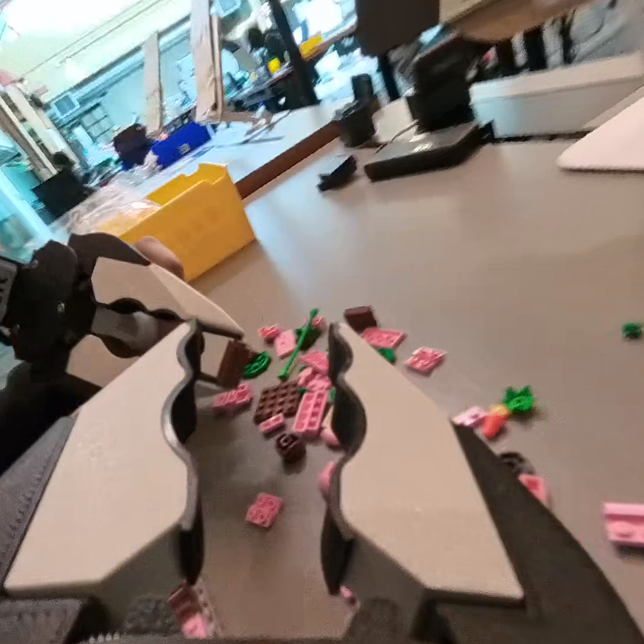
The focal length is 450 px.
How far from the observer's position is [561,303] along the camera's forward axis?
27.7 cm

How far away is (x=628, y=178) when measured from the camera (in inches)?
14.11

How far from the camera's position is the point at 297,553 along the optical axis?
20.5cm

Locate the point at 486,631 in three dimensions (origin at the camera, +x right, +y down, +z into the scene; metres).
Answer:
(0.021, 0.040, 0.057)

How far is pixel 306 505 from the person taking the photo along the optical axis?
0.23 metres

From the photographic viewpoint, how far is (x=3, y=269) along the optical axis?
0.24 m

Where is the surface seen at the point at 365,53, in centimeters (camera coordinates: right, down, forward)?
(2.7, -20.3, 37.6)

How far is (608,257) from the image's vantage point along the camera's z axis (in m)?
0.29

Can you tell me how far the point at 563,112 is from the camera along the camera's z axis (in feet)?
1.67

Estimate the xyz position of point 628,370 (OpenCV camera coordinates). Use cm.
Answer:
(13.5, 2.4, 22.3)

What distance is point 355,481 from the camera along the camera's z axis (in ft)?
0.26

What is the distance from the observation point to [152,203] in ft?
2.26
